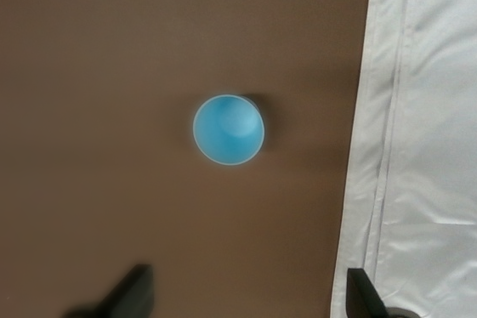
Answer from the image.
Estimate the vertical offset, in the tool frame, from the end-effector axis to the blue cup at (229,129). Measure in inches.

up by 3.0

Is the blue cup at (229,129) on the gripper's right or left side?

left

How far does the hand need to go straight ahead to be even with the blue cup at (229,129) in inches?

10.8

